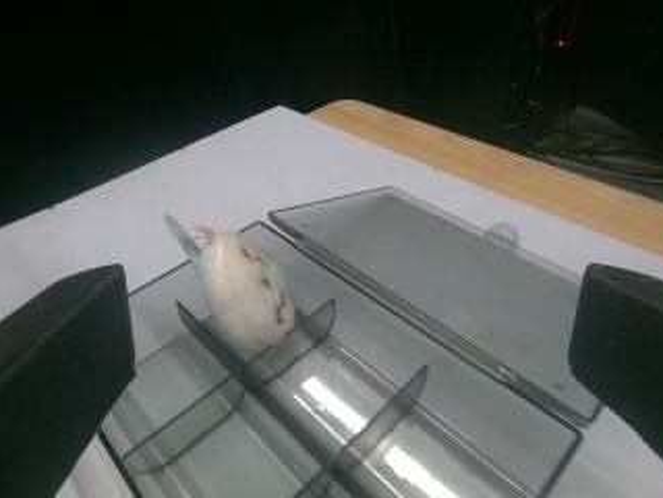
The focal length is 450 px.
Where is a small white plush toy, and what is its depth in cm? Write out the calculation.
Pixel: (243, 277)
Opposite edges: (204, 287), (267, 255)
Apparent size = sqrt((267 - 204)^2 + (287 - 255)^2) = 71 px
True size: about 3.6 cm
Distance from the camera = focal length * true size / apparent size = 450 * 3.6 / 71 = 22.8 cm
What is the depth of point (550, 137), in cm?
185.7
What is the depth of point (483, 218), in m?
0.33
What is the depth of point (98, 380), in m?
0.07
